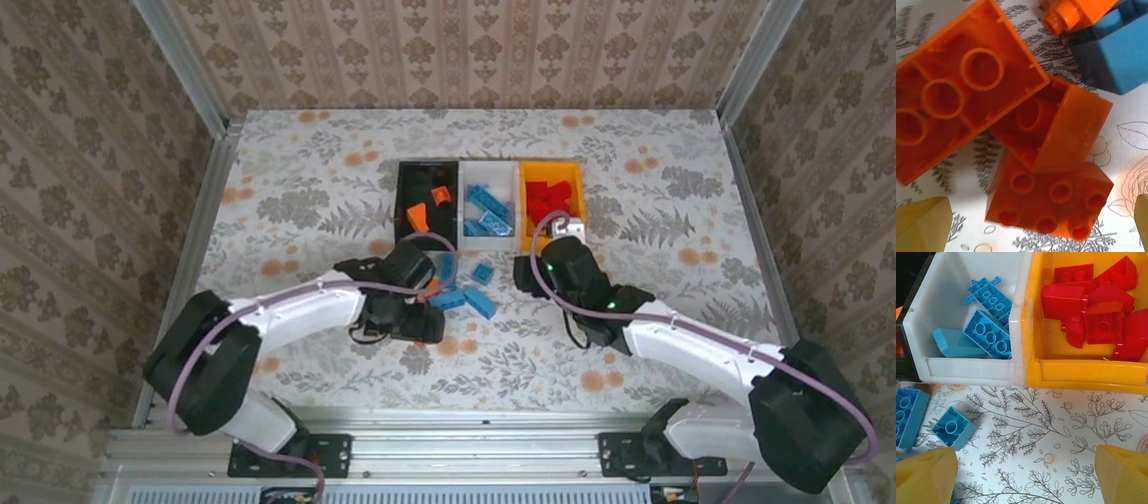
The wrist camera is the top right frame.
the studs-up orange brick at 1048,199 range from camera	4 inches
